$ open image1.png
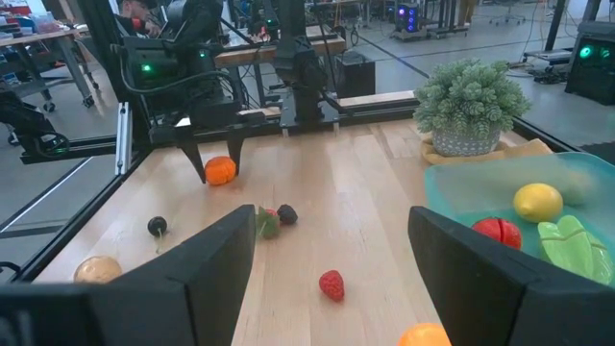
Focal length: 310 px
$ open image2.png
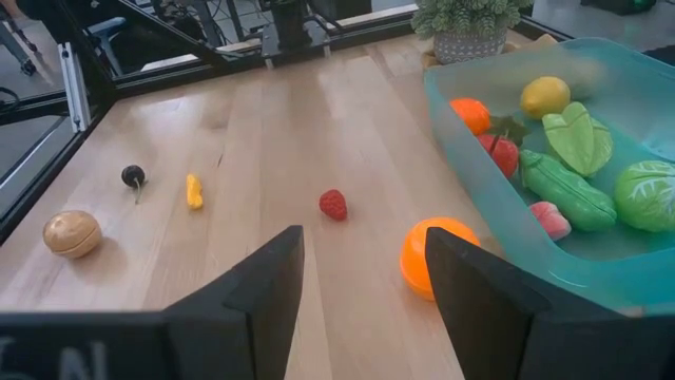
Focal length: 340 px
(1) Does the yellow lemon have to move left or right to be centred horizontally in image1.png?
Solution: left
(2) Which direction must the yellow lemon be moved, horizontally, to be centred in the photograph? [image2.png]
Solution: left
